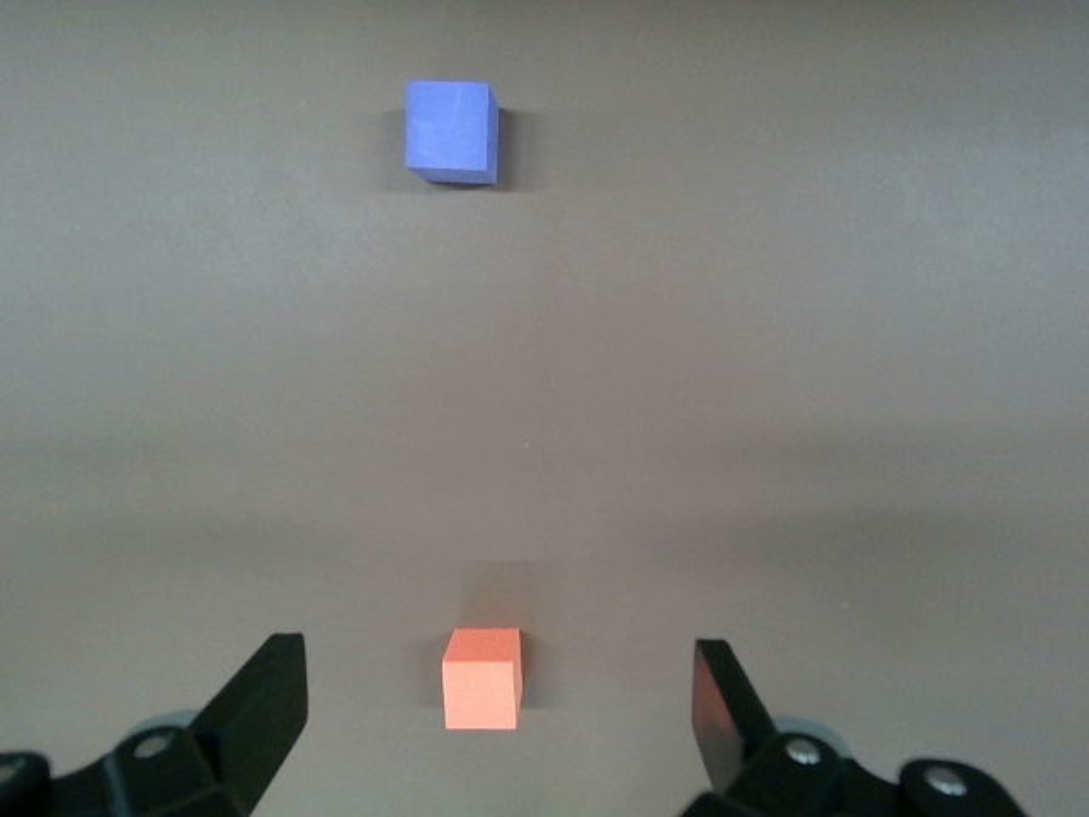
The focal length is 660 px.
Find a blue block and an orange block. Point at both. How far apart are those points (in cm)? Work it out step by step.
Blue block: at (451, 118), depth ≈ 46.8 cm
Orange block: at (482, 662), depth ≈ 55.1 cm
Difference across the image ≈ 42.1 cm
Depth difference = 55.1 − 46.8 = 8.3 cm
Straight-line distance = √(difference across the image² + depth difference²) = √(42.1² + 8.3²) = 42.9 cm
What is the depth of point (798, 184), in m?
0.523
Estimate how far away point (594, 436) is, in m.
0.565
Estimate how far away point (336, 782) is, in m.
0.636
